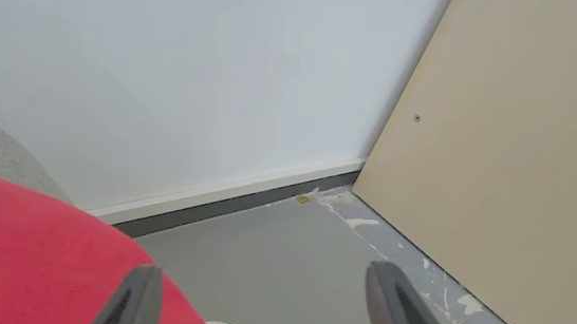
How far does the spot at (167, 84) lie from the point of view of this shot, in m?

roughly 0.653 m

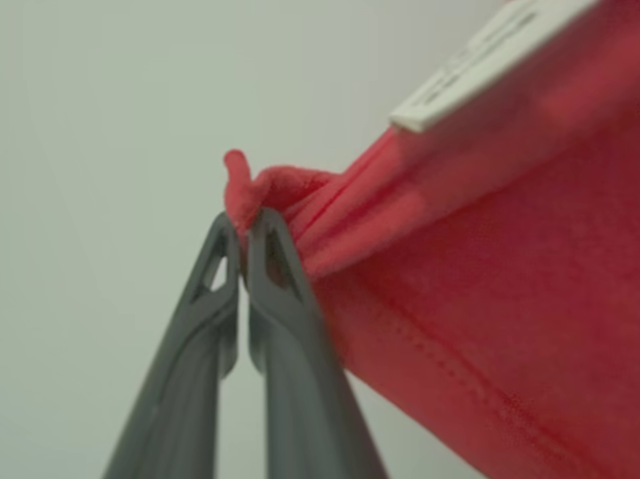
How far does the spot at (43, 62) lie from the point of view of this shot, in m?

roughly 0.364 m

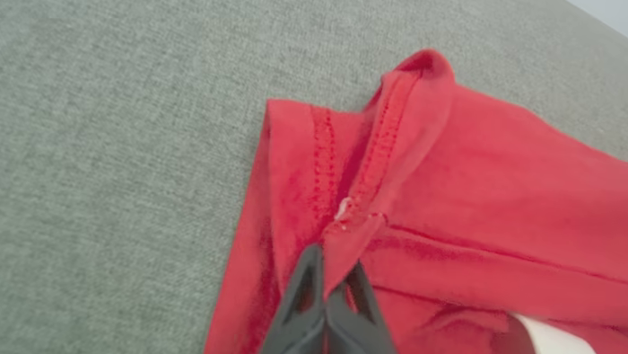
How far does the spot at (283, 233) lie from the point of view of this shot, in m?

roughly 0.117 m

